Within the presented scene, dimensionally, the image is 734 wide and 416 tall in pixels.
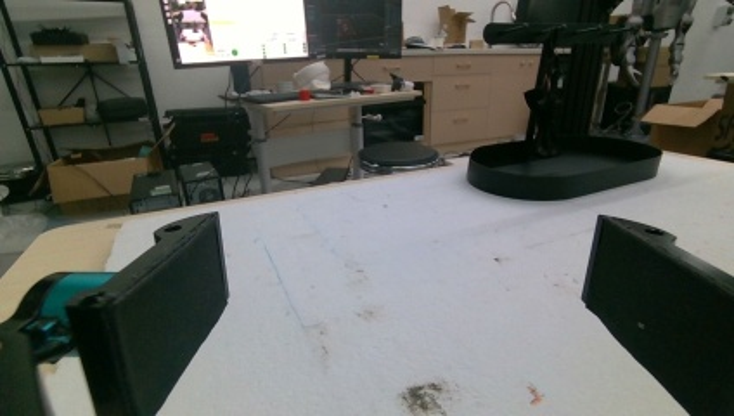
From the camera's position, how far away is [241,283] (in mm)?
291

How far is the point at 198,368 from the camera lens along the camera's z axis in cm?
21.1

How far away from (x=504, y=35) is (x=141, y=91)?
2.914 m

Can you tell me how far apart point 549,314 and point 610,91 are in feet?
13.232

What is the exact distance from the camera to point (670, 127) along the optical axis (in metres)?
1.965

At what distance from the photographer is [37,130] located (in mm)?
2422

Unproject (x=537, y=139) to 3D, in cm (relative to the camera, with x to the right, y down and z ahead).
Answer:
(25.8, -10.4, 56.9)

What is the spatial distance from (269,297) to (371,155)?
123.4 cm

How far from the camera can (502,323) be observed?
24.0 cm

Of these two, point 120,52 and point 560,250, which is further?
point 120,52

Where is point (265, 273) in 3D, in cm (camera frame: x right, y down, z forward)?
(-8.2, 5.3, 30.5)

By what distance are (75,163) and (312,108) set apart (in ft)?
5.602

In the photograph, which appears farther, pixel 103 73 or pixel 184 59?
pixel 103 73

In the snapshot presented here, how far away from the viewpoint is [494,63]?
118.33 inches

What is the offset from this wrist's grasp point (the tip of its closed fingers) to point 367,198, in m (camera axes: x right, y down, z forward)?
(-0.009, -0.019, 0.345)

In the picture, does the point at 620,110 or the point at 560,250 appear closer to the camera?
the point at 560,250

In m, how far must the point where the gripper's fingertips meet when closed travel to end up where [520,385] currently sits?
0.136

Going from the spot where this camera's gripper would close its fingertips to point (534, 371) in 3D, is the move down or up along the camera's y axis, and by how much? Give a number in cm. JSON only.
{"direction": "down", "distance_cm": 8.1}

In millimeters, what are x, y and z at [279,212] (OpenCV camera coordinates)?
(-99, 5, 424)

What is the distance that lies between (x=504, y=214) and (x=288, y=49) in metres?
1.593

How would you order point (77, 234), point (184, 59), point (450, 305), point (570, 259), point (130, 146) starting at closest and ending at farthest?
point (450, 305), point (570, 259), point (77, 234), point (184, 59), point (130, 146)

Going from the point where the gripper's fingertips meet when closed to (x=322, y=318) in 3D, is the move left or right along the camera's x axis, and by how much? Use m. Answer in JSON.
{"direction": "left", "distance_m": 0.039}

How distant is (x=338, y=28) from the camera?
1.862 meters

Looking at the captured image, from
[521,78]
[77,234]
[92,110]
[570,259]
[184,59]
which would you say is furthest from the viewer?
[521,78]

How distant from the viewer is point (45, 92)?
97.42 inches

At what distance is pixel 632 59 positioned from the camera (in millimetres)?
3123
